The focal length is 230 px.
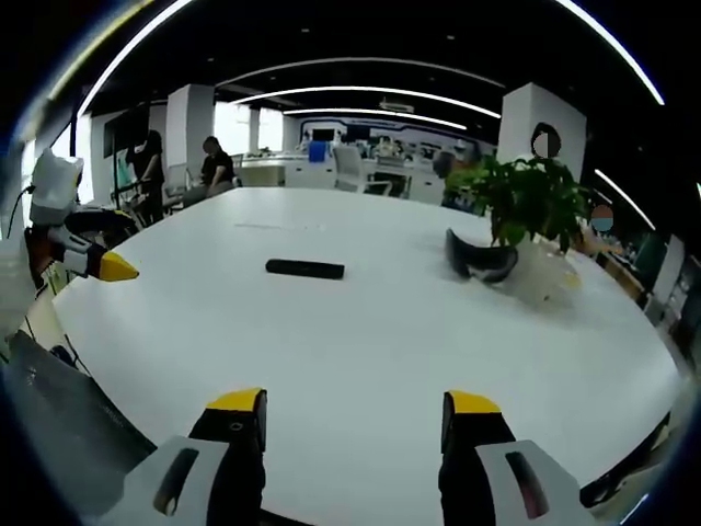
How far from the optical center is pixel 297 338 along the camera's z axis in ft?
0.95

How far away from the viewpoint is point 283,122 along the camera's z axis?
479.4 cm

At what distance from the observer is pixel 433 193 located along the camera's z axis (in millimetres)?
2354

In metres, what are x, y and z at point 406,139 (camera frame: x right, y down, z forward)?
(1.293, -3.393, 4.663)

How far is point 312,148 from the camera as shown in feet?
9.46

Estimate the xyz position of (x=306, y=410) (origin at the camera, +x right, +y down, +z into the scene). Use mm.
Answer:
(-47, 131, 206)

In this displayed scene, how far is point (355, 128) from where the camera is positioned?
4.74m

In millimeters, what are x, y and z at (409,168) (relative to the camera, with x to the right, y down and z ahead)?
(740, -1492, 2716)

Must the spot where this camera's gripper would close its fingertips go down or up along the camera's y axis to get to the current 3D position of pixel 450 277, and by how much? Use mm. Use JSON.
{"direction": "up", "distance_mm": 63}

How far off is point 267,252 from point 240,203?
1.812 ft

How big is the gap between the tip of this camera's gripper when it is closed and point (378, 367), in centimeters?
14.2

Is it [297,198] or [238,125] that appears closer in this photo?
[297,198]

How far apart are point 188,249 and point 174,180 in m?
2.64

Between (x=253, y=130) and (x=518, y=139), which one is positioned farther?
(x=253, y=130)

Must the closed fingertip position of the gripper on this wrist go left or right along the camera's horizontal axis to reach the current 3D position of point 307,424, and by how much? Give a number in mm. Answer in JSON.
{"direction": "left", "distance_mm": 56}

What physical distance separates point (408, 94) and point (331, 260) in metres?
5.26

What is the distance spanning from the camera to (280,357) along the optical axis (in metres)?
0.26

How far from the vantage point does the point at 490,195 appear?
438 mm

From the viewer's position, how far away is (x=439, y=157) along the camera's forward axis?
2.71 meters

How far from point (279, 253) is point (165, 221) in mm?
646

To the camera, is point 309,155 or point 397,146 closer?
point 309,155

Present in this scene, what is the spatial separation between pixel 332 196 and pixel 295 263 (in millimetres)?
648

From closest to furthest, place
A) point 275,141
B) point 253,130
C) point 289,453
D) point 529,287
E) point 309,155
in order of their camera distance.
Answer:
point 289,453 < point 529,287 < point 309,155 < point 253,130 < point 275,141

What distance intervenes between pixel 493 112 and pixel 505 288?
5.18 metres

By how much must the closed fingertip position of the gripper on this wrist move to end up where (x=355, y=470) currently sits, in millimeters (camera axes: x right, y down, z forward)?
(-9, 113, 27)

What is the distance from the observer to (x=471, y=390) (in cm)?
23.0

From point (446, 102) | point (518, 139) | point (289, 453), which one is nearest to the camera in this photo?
point (289, 453)
